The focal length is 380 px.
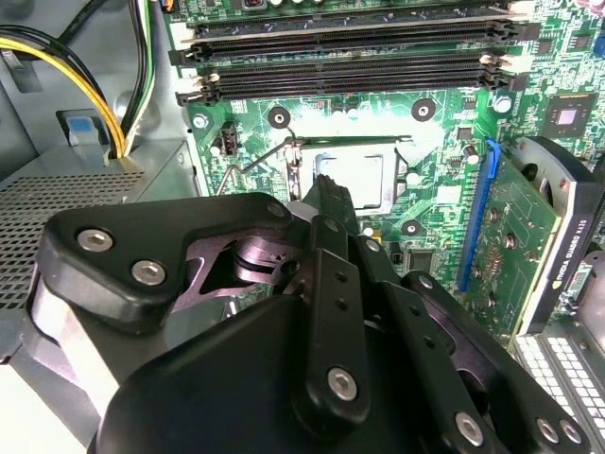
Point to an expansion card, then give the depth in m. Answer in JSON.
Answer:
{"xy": [516, 247], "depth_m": 0.173}

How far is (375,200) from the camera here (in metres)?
0.22

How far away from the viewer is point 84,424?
12.8 centimetres

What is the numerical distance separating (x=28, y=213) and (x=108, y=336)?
134 millimetres

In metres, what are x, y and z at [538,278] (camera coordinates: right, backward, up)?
(0.103, -0.161, -0.023)

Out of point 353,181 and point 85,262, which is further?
point 353,181

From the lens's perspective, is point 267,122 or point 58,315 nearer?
point 58,315

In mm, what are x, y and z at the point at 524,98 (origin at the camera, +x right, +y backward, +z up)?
(111, -184, 63)

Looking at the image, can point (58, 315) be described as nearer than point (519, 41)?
Yes

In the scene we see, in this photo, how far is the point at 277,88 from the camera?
18.7 centimetres

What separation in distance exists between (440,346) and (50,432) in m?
0.13

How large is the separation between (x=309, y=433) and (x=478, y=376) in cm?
5.9

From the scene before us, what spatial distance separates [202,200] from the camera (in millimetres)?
100

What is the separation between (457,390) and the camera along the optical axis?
7.4cm

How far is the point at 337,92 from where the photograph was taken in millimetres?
185

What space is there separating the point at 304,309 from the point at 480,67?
153 mm

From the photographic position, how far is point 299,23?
15.8 centimetres

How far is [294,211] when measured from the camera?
0.440 ft
